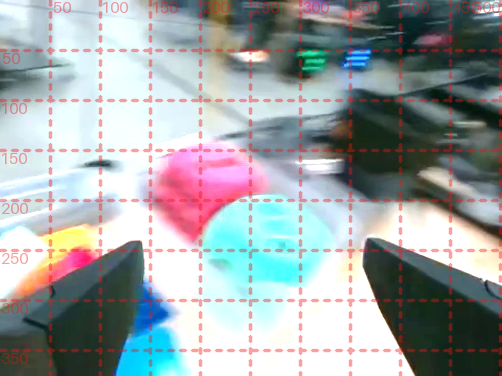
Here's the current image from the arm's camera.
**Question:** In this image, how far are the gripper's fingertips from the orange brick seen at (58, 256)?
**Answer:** About 21.0 centimetres

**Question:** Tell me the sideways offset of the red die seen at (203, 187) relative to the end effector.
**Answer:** 2.7 centimetres left

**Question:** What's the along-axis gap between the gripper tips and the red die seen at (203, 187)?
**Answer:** About 19.0 centimetres

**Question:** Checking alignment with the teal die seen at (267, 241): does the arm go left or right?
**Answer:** Right

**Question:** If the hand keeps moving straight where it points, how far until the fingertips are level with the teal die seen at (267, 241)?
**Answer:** About 13.2 centimetres

